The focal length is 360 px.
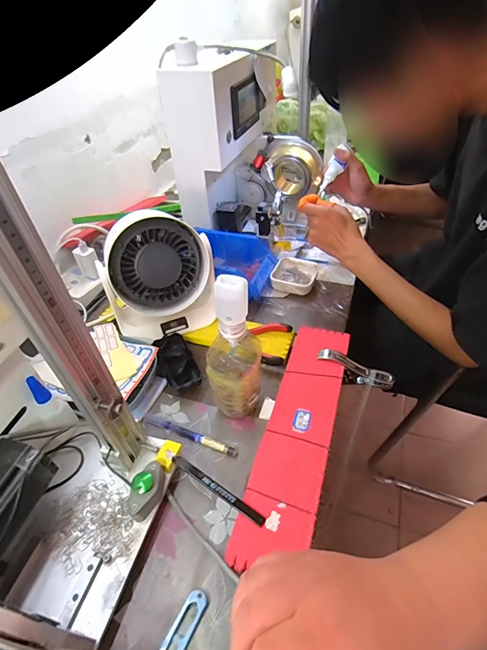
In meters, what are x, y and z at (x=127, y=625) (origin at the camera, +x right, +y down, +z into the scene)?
(-0.112, 0.292, 0.351)

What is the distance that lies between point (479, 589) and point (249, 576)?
0.466 ft

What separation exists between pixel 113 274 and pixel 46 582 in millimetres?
368

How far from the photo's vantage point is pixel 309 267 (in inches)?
27.96

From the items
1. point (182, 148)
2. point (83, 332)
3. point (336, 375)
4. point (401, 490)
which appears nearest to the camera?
point (83, 332)

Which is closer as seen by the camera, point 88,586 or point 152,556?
point 88,586

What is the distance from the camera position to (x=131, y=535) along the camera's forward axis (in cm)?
39.0

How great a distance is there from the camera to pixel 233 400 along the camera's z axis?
476 mm

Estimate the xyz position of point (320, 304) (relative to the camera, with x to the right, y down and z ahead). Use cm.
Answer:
(13.9, -3.7, 65.5)

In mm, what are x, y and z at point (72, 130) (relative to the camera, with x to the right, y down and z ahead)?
(-352, -400, 745)

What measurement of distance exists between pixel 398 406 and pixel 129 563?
3.417 feet

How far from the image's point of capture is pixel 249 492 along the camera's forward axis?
1.346ft

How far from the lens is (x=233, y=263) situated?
712 millimetres

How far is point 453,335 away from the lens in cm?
54.5

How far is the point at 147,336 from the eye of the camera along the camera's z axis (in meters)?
0.59

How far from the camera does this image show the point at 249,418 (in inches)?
20.01

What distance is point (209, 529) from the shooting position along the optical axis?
40.7 centimetres

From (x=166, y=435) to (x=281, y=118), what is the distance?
1142 millimetres

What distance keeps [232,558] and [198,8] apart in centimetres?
161.5

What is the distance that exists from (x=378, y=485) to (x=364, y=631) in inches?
37.99

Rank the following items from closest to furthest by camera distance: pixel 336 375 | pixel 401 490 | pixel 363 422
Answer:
1. pixel 336 375
2. pixel 401 490
3. pixel 363 422

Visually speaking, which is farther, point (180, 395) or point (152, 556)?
point (180, 395)
